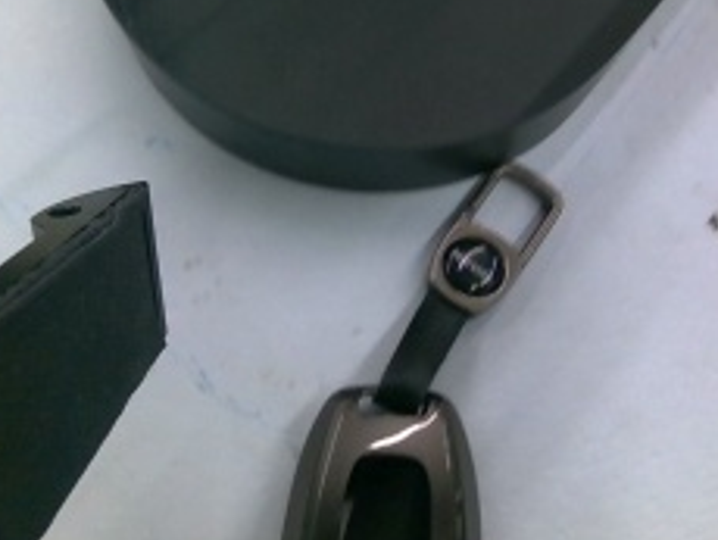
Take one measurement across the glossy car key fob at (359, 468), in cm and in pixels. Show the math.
Actual span ~ 3.7 cm
Edge pixels: (298, 468), (472, 468)
Apparent span = 472 - 298 = 174 px
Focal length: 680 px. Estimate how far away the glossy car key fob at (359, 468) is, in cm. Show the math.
Distance = focal length * actual span / apparent span = 680 * 3.7 / 174 = 14.5 cm
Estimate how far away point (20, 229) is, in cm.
16.7
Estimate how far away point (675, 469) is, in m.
0.163
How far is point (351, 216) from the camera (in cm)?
17.7
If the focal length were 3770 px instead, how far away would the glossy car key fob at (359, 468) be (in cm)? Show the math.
Distance = focal length * actual span / apparent span = 3770 * 3.7 / 174 = 80.2 cm
